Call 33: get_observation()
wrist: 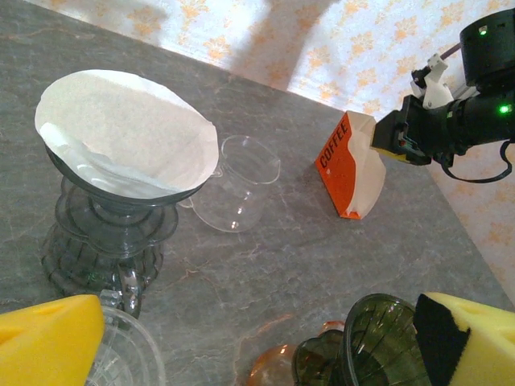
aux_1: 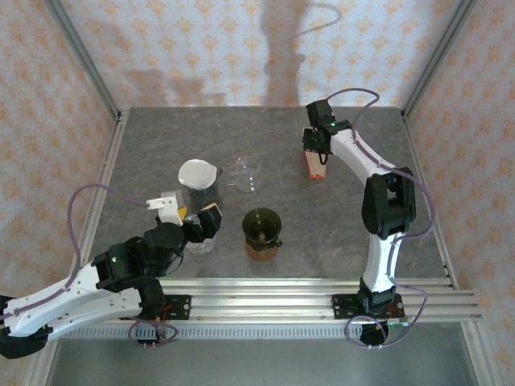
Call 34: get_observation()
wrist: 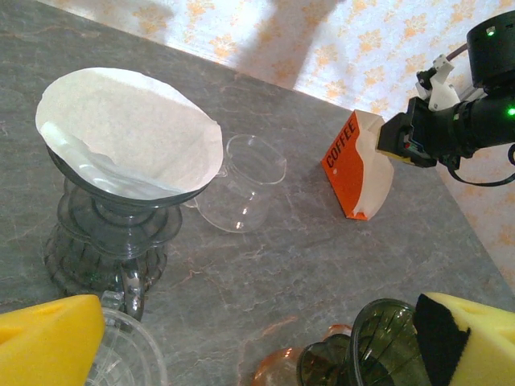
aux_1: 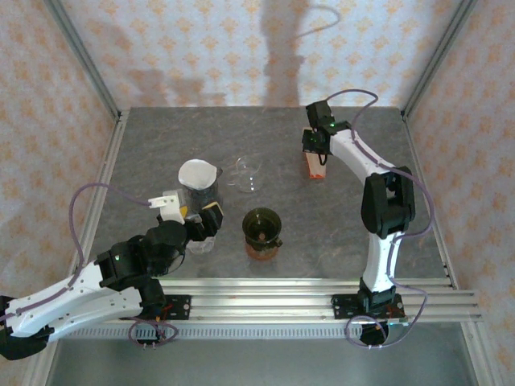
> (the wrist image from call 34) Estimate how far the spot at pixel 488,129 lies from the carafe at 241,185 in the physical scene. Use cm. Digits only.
30
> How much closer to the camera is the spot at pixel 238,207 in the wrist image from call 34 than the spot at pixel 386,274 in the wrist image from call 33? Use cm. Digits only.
7
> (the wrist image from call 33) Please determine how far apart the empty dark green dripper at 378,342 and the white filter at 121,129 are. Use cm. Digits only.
26
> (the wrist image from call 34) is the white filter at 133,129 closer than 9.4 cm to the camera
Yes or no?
No.
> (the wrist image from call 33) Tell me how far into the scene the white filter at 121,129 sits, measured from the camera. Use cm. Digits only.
22
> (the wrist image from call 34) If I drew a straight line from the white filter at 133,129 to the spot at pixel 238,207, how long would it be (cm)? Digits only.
23
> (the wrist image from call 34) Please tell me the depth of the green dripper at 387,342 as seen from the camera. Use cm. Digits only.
24
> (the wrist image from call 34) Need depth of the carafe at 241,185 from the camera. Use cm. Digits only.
47
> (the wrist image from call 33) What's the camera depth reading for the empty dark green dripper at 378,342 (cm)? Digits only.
25
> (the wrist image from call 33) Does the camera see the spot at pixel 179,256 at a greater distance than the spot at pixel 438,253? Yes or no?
No.
